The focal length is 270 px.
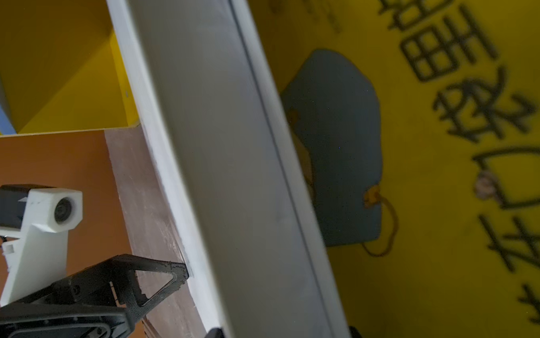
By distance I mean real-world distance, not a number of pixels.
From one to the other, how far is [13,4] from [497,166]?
485mm

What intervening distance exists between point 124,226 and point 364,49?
2.517 feet

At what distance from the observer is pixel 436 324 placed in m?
0.070

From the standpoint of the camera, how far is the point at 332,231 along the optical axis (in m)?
0.095

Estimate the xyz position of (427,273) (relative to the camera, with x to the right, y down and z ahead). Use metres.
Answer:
(0.043, 0.027, 0.070)

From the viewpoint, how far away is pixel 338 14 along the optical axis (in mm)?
84

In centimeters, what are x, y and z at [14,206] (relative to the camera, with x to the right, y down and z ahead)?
(-19.7, 2.8, 21.5)

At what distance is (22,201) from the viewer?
21.6 centimetres

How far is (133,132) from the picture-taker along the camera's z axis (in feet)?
1.432

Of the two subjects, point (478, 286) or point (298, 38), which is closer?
point (478, 286)

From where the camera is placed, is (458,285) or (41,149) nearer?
(458,285)

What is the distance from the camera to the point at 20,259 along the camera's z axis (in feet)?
0.685

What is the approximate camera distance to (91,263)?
660 mm

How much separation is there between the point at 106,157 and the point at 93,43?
367 millimetres

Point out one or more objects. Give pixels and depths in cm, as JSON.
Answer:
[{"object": "yellow book", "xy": [489, 163], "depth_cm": 5.7}]

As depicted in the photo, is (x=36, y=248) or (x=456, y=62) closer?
(x=456, y=62)

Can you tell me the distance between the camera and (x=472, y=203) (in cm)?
6.0

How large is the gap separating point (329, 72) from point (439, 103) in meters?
0.036
